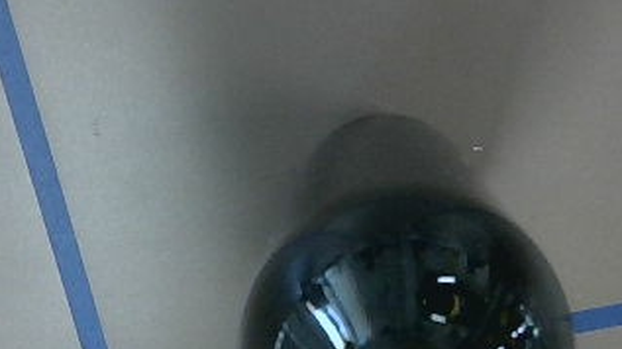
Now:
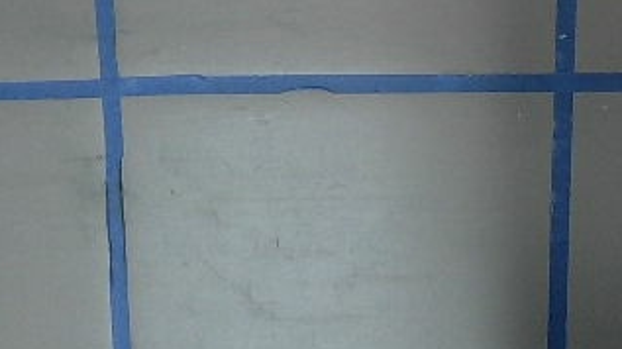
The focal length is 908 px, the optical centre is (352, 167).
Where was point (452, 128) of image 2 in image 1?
out of view
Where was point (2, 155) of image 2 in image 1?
out of view
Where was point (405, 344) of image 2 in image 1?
out of view
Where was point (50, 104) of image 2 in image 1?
out of view
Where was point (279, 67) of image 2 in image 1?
out of view
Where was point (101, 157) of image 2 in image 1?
out of view
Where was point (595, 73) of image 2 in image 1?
out of view
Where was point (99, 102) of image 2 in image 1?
out of view
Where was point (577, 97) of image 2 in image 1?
out of view
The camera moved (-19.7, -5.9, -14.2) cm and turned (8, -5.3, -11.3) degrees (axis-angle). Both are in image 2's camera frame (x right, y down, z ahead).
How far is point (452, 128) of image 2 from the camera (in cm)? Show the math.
Same point in image 1: out of view, so can't triangulate
Estimated depth: about 47.7 cm
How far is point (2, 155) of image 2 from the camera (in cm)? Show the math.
Same point in image 1: out of view, so can't triangulate
Estimated depth: about 49.7 cm
